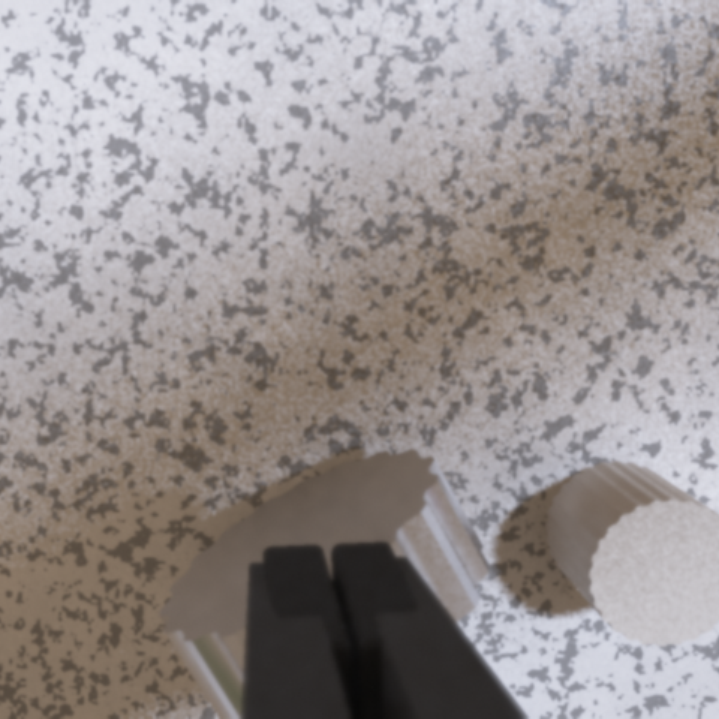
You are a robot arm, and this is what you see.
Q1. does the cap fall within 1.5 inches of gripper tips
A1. No

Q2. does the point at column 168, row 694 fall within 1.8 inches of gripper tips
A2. No

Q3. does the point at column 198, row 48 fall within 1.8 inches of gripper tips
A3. No

